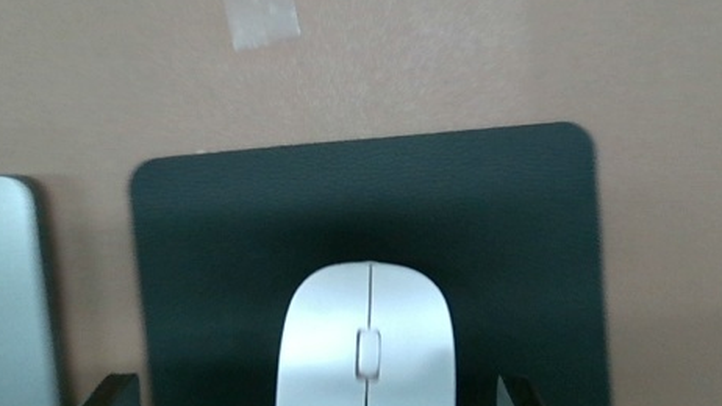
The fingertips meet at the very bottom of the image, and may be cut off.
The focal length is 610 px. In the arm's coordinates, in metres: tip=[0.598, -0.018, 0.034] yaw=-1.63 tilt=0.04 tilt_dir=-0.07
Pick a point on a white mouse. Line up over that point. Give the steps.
White mouse: pixel (368, 397)
Where the gripper would land: (326, 348)
Offset right in the picture ≈ 0.013 m
Offset up in the picture ≈ -0.014 m
Picture right, in the arm's axes = (cos(yaw), sin(yaw)) = (cos(-1.63), sin(-1.63)) = (-0.059, -0.998)
Picture up, in the arm's axes = (-sin(yaw), cos(yaw)) = (0.998, -0.059)
Move = offset right * picture right + offset up * picture up = 0.013 * (-0.059, -0.998) + (-0.014) * (0.998, -0.059) = (-0.015, -0.012) m
Goal = tip + move = (0.598, -0.018) + (-0.015, -0.012) = (0.583, -0.030) m
Length of the move = sqrt((-0.015)^2 + (-0.012)^2) = 0.019 m
Lined up before moving (within 0.02 m)? 0.019 < 0.02, so yes
